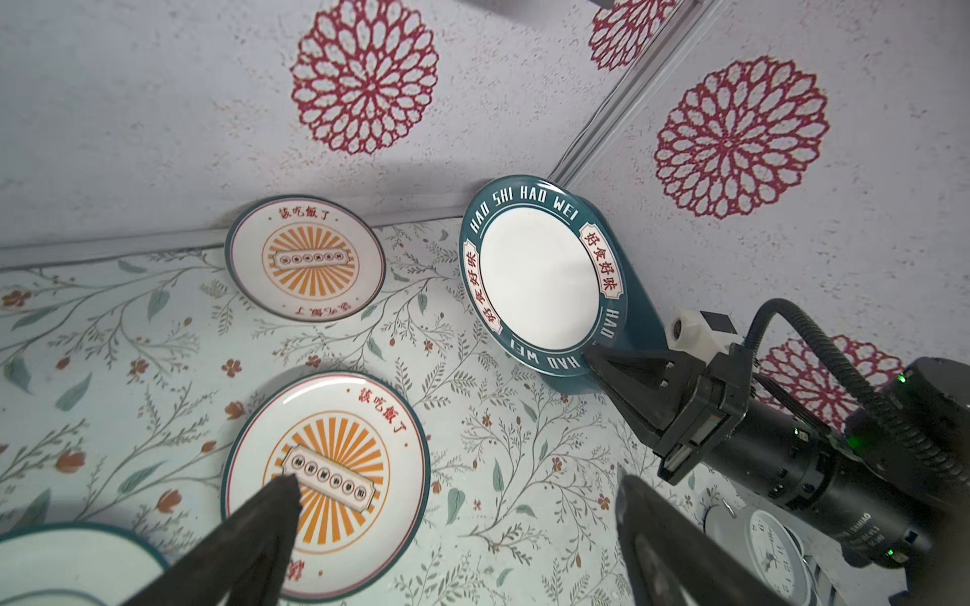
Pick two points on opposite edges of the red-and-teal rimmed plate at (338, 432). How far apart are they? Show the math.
Physical size: about 17.8 cm
Opposite edges: (268, 400), (393, 562)
Size in the image = sqrt((393 - 268)^2 + (562 - 400)^2) = 205 px
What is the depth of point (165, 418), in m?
0.293
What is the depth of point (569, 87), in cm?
54.1
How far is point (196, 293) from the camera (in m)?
0.354
